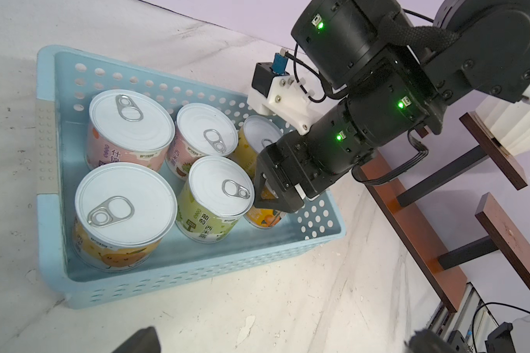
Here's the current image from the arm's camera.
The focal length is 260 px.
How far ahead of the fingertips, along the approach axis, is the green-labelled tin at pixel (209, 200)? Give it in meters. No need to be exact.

0.18

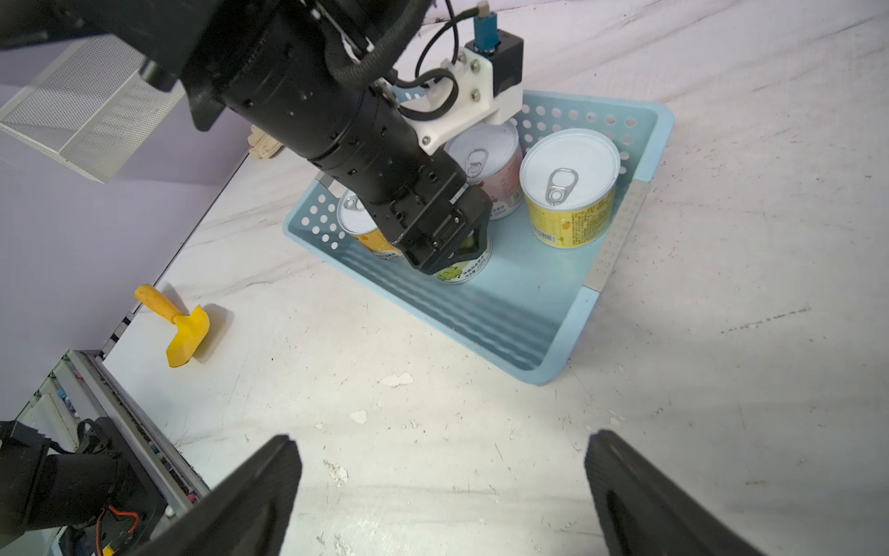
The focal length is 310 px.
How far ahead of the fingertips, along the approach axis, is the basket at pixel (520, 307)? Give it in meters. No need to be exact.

0.18

